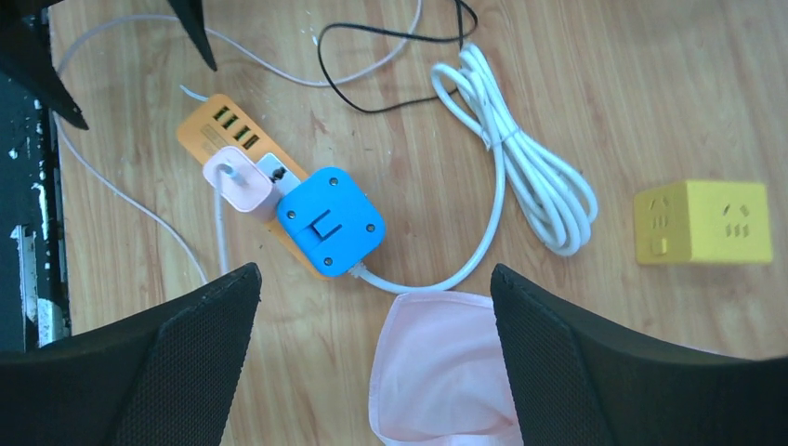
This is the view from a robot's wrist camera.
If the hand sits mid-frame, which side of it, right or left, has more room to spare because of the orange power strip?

right

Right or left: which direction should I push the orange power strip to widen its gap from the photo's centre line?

left

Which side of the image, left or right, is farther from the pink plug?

right

